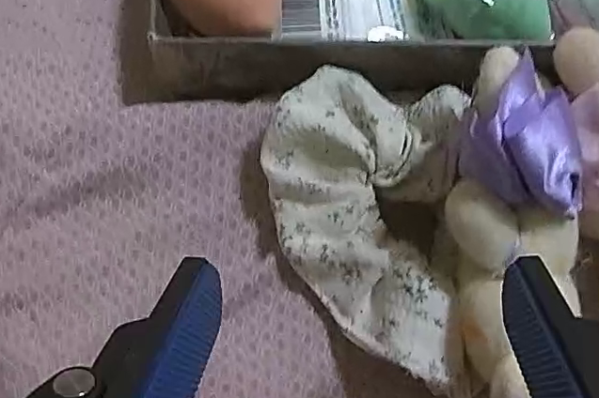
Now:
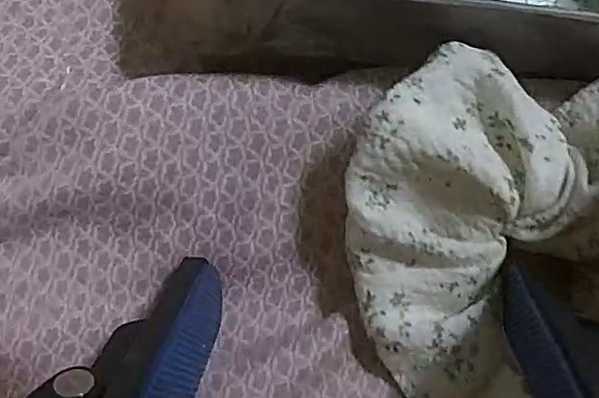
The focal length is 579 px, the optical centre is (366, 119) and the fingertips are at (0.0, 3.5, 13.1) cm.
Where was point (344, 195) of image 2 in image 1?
[260, 161]
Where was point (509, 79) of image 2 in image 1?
[363, 85]
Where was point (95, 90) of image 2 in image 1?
[108, 113]
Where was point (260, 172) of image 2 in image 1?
[213, 156]
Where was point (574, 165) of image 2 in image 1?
[411, 134]
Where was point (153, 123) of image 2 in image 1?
[145, 129]
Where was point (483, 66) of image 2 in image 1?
[343, 78]
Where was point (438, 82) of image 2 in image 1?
[314, 89]
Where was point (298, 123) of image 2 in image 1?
[236, 124]
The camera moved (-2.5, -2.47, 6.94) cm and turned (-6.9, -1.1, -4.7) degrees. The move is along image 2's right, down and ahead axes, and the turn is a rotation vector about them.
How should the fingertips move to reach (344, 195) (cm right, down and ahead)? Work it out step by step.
Match in image 1: (260, 161)
Lens distortion: small
Without the rotation = (260, 161) rotated by (6.9, 1.1, 4.7) degrees = (271, 83)
Disparity in y = 83 - 195 = -112 px
Pixels from centre = 83 - 119 = -36 px
Depth = (focal length * move down - pixels from centre * move ahead) / disparity = (579 * (-2.47) - (-36) * 6.94) / (-112) = (-1430.13 - (-249.84)) / (-112) = -1180.29 / (-112) = 10.5 cm
Right of the camera = (x - centre x) * depth / focal length = (344 - 366) * 10.5 / 579 = -0.4 cm
Down from the camera = (y - centre y) * depth / focal length = (195 - 119) * 10.5 / 579 = 1.4 cm
From the fingertips = (right, down, depth) - fingertips = (-0.4, 1.4, 10.5) - (0.0, 3.5, 13.1) = (-0.4, -2.1, -2.6) cm
Between the fingers? no
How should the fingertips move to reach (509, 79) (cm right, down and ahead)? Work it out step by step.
Match in image 1: (363, 85)
Lens distortion: small
Without the rotation = (363, 85) rotated by (6.9, 1.1, 4.7) degrees = (380, 15)
Disparity in x = 380 - 509 = -129 px
Pixels from centre = 380 - 366 = 14 px
Depth = (focal length * move right - pixels from centre * move ahead) / disparity = (579 * (-2.5) - 14 * 6.94) / (-129) = (-1447.5 - 97.16) / (-129) = -1544.66 / (-129) = 12.0 cm
Right of the camera = (x - centre x) * depth / focal length = (509 - 366) * 12.0 / 579 = 3.0 cm
Down from the camera = (y - centre y) * depth / focal length = (79 - 119) * 12.0 / 579 = -0.8 cm
From the fingertips = (right, down, depth) - fingertips = (3.0, -0.8, 12.0) - (0.0, 3.5, 13.1) = (3.0, -4.3, -1.1) cm
Between the fingers? no
